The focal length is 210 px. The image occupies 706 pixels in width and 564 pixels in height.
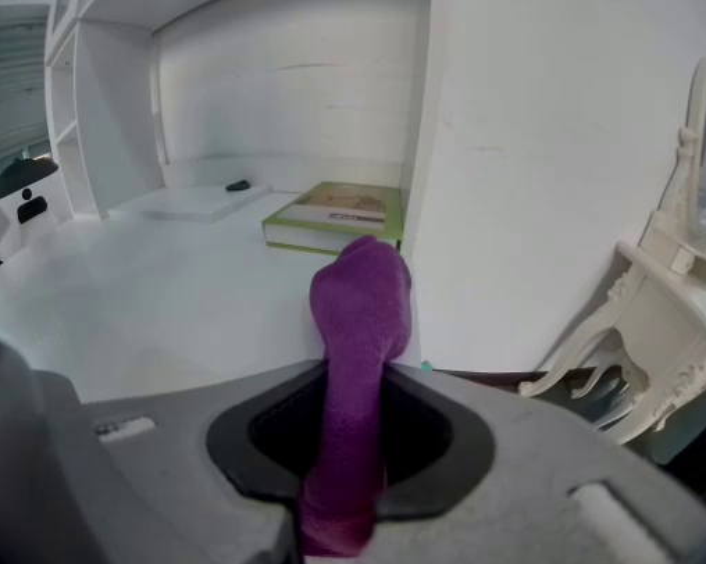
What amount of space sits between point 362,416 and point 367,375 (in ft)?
0.06

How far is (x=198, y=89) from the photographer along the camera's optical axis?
32.4cm

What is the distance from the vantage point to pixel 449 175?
0.38m

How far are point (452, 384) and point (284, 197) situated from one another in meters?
0.43

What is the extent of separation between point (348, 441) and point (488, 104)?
1.738ft

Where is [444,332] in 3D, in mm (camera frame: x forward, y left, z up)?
(665, -301, -173)

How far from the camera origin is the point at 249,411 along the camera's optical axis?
0.197ft

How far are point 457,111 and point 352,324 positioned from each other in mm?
451

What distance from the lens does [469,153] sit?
34.8 centimetres

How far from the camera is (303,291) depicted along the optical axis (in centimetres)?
18.3

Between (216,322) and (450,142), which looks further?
(450,142)

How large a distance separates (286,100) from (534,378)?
1.37 meters

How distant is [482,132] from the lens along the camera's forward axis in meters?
0.32

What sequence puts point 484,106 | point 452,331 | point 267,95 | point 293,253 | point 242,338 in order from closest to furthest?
point 242,338 < point 293,253 < point 484,106 < point 267,95 < point 452,331

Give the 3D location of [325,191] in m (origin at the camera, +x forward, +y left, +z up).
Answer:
(0.343, 0.048, 0.158)

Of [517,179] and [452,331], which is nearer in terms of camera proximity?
[517,179]

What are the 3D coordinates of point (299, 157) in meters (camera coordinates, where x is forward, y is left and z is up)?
(0.396, 0.117, 0.264)

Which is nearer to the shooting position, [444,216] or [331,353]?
[331,353]

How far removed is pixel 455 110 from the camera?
304mm

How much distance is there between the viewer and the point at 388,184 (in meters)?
0.39

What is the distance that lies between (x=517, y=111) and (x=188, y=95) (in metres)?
0.78

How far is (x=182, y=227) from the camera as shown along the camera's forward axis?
27.8 centimetres

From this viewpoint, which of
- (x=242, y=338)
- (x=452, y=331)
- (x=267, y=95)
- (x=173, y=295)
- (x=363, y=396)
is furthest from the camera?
(x=452, y=331)
